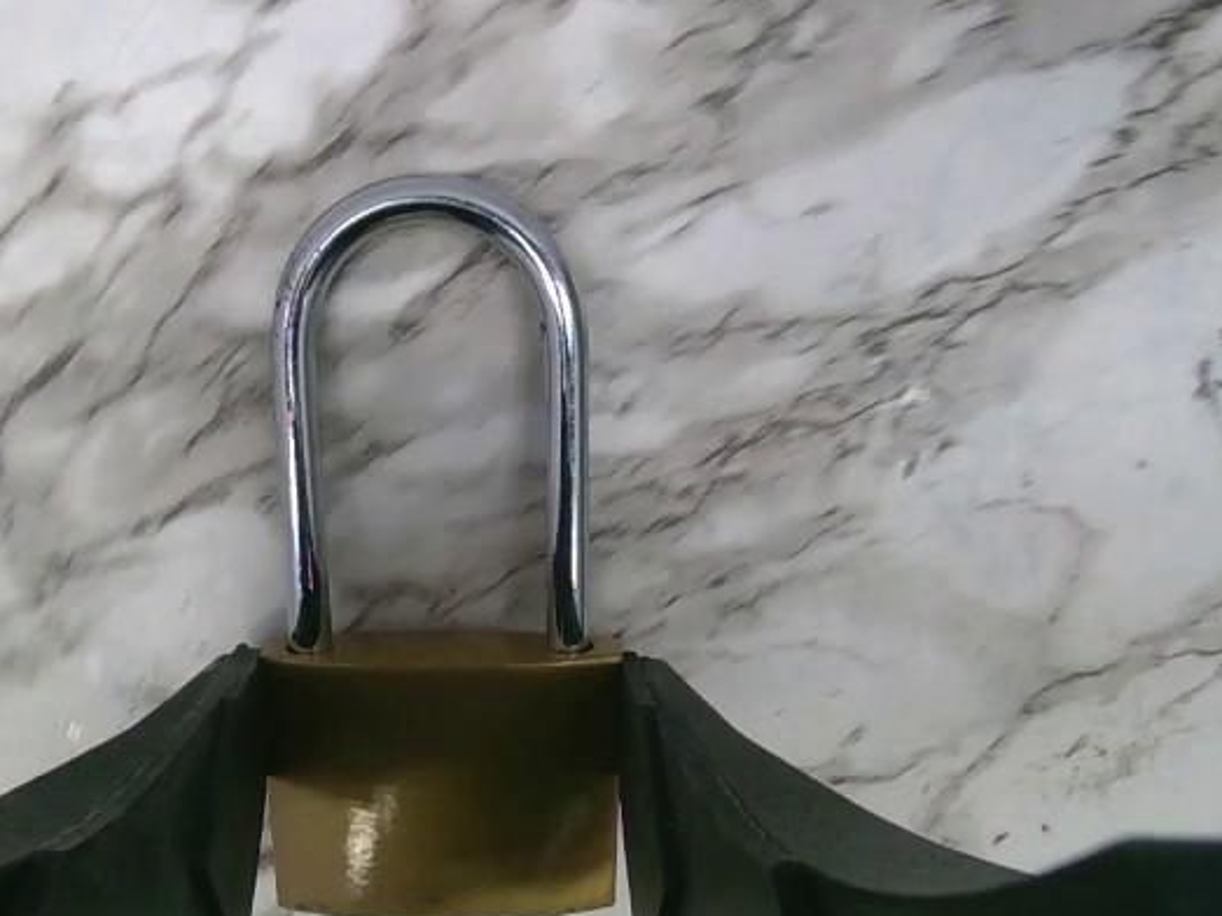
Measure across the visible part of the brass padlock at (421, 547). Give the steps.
True size ≈ 4.6 cm
Edge pixels: (293, 547), (585, 547)
Apparent size = 585 − 293 = 292 px
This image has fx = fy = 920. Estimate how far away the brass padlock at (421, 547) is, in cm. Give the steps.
Distance from the camera = focal length × true size / apparent size = 920 × 4.6 / 292 = 14.5 cm
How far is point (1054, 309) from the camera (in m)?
0.142
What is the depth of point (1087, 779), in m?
0.176
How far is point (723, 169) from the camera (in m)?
0.132
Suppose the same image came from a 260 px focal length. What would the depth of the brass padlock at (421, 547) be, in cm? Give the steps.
Distance from the camera = focal length × true size / apparent size = 260 × 4.6 / 292 = 4.1 cm
